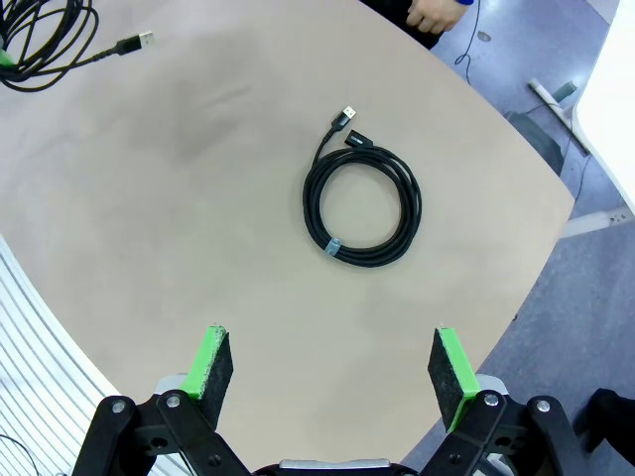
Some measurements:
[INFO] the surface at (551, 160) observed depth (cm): 98
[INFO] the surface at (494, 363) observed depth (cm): 130
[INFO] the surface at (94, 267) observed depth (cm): 37
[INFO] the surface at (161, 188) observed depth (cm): 39
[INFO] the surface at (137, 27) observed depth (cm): 42
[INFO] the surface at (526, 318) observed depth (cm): 134
